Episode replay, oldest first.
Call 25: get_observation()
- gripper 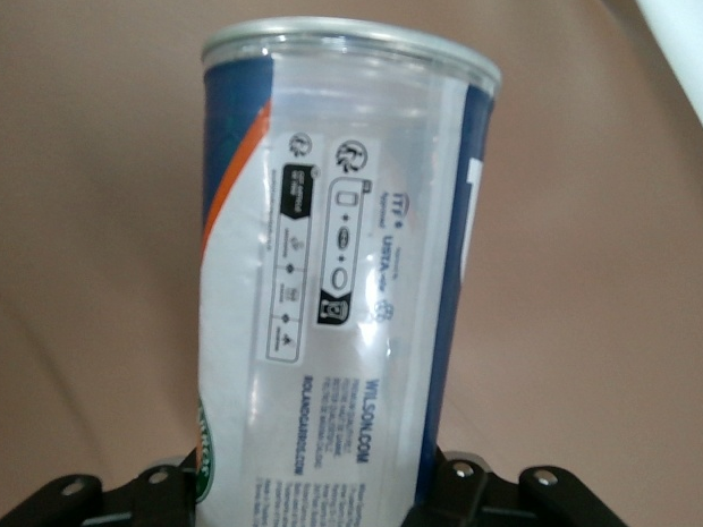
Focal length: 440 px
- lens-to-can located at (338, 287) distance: 3.8 inches.
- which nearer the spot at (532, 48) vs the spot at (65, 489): The spot at (65, 489).
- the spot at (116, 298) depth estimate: 10.6 inches.
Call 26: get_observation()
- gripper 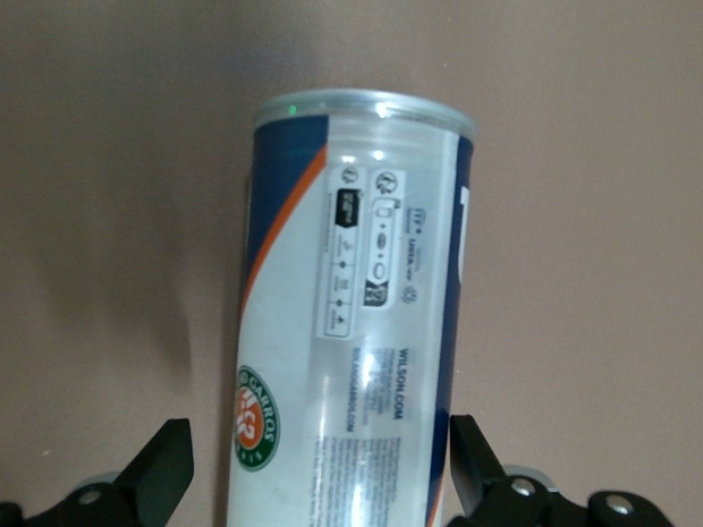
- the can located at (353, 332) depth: 4.7 inches.
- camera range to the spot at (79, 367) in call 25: 10.5 inches.
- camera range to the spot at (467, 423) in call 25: 11.4 inches.
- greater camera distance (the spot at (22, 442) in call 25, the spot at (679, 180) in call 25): The spot at (679, 180) in call 25.
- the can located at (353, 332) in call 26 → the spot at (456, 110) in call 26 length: 5.1 inches.
